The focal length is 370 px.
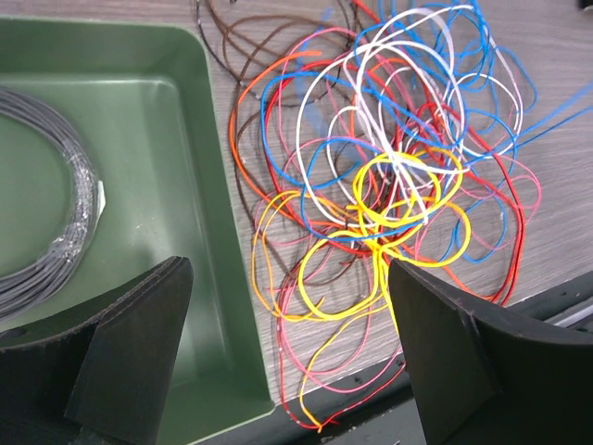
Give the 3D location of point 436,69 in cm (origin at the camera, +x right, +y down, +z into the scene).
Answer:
(13.0, -14.4, 33.7)

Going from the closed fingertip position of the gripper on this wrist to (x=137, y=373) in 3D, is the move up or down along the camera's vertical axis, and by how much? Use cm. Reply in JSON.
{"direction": "down", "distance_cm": 2.2}

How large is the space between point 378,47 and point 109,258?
0.844ft

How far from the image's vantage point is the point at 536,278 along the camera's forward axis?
0.405 meters

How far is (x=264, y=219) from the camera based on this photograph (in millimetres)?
254

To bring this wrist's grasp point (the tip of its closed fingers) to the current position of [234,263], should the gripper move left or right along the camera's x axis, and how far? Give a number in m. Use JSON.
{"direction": "left", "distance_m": 0.030}

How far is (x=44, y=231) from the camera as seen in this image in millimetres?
193

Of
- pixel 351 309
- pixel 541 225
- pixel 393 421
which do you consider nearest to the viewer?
pixel 351 309

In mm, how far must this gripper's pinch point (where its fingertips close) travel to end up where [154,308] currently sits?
57

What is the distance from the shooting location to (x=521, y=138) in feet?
1.305

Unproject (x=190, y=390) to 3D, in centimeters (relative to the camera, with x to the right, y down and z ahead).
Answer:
(-6.3, 9.8, 21.2)

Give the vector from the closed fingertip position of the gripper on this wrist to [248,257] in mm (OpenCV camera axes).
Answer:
(-30, 4, 99)

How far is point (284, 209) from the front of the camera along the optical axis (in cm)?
26.0

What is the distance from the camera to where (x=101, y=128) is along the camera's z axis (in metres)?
0.208

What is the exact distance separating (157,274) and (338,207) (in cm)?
17.4

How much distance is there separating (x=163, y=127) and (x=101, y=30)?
67mm

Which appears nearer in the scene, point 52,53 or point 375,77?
point 52,53

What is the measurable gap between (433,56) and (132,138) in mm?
271

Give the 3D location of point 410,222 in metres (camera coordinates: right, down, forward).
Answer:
(0.081, -0.001, 0.262)

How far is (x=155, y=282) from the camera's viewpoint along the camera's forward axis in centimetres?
11.2

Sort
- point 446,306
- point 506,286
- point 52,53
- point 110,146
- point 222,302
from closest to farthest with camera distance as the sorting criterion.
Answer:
1. point 446,306
2. point 52,53
3. point 110,146
4. point 222,302
5. point 506,286

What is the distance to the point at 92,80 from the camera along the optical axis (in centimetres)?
20.5

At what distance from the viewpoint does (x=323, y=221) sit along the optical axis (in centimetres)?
27.5

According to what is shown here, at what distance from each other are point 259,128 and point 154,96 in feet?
0.231

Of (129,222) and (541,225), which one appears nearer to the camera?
(129,222)

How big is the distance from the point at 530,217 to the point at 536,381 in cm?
40.9
